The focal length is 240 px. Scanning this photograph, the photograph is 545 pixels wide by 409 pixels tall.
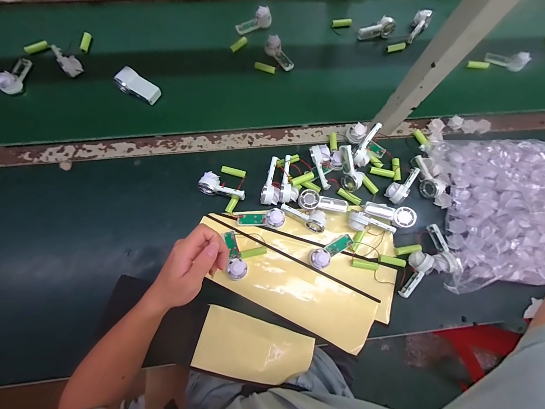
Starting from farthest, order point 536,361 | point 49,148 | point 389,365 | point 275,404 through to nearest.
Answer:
point 389,365 > point 49,148 > point 275,404 > point 536,361

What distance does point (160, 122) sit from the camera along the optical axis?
57.4 cm

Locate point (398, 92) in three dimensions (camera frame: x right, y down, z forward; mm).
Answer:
(231, -205, 438)

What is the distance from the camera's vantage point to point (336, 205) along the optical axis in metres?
0.465

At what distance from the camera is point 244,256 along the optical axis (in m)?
0.455

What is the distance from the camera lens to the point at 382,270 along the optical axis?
0.465 meters

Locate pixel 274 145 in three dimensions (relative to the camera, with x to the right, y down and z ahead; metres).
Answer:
(0.004, -0.130, 0.527)

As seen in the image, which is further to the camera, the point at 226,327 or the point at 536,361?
the point at 226,327

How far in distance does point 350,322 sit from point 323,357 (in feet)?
0.436

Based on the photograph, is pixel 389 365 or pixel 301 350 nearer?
pixel 301 350

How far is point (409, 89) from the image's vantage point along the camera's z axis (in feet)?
1.350

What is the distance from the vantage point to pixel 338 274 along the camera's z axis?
457 millimetres

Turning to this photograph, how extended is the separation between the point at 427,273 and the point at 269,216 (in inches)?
12.13

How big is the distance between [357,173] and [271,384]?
41.8 centimetres

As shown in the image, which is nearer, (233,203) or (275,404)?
(275,404)

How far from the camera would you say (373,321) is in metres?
0.442

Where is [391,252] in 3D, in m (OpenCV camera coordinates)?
(0.235, 0.096, 0.474)

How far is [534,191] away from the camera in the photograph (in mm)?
430

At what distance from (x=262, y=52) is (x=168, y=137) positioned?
0.325m

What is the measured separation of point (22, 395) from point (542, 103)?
1.563 metres

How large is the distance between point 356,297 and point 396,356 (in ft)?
2.830

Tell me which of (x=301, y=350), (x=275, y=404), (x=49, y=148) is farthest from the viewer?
(x=49, y=148)

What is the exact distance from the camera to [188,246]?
309mm
